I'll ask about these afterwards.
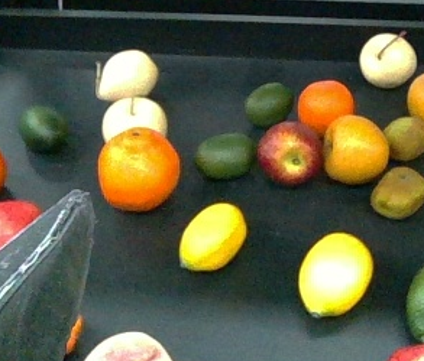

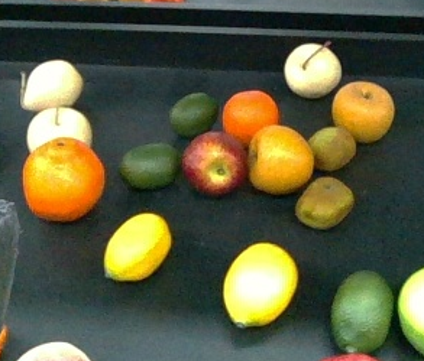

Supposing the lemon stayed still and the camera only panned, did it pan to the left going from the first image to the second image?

no

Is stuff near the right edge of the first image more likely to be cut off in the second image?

no

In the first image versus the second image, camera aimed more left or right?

left

